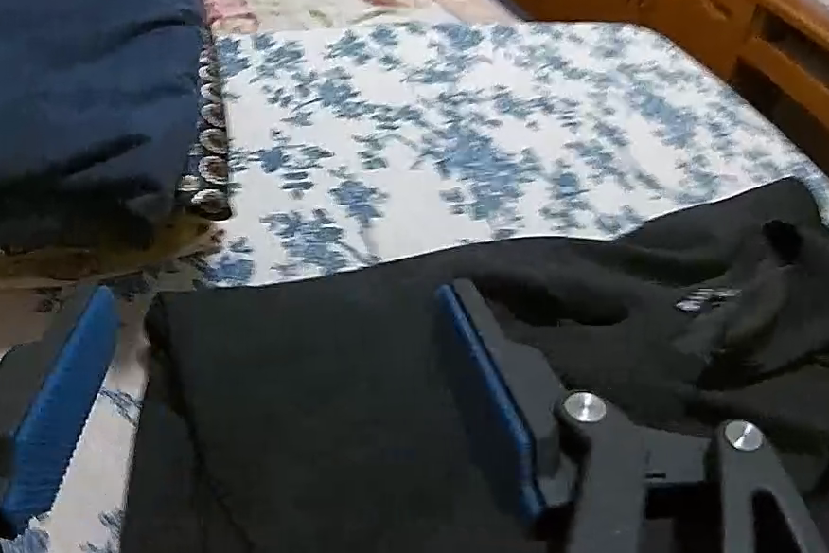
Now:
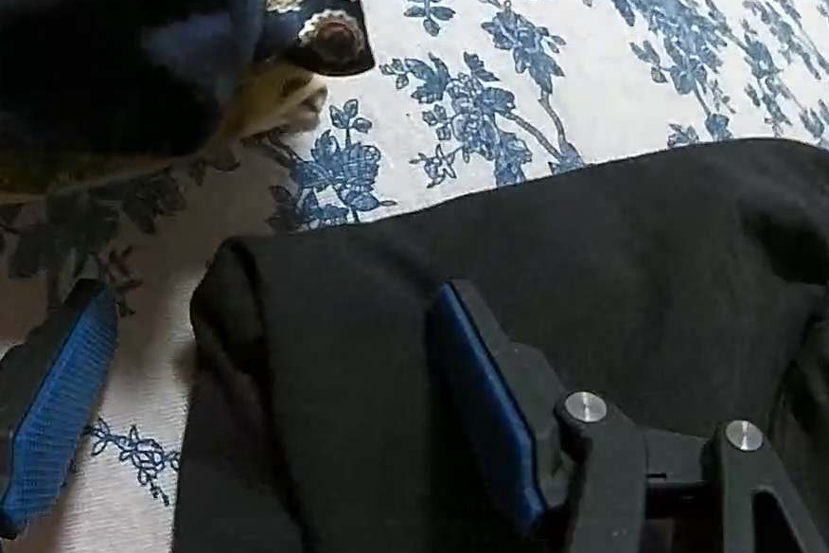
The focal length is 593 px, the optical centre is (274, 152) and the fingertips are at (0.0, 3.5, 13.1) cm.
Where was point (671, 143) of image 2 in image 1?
[457, 250]
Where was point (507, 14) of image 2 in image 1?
[349, 182]
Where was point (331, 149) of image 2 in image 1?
[227, 262]
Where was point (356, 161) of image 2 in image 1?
[240, 268]
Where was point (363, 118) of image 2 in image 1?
[248, 246]
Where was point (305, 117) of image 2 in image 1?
[213, 246]
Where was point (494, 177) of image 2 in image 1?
[320, 274]
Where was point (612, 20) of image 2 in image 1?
[430, 177]
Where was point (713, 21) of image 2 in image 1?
[525, 165]
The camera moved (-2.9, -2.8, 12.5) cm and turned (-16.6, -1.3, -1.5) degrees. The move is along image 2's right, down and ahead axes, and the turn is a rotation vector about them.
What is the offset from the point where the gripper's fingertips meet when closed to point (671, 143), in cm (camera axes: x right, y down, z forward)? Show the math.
In image 1: (457, 250)
Lens distortion: too large to triangulate
Depth by eye ~ 15.7 cm
Right of the camera ~ 12.5 cm
Down from the camera ~ -0.3 cm
Offset = (right, down, depth) - fingertips = (12.5, -0.3, 15.7) - (0.0, 3.5, 13.1) = (12.5, -3.8, 2.6) cm
Is that point where the fingertips would close? no
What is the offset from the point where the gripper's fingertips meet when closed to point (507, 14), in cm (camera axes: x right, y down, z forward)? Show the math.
In image 1: (349, 182)
Lens distortion: too large to triangulate
Depth by eye ~ 18.1 cm
Right of the camera ~ 7.7 cm
Down from the camera ~ -4.5 cm
Offset = (right, down, depth) - fingertips = (7.7, -4.5, 18.1) - (0.0, 3.5, 13.1) = (7.7, -8.0, 5.0) cm
Is that point where the fingertips would close? no
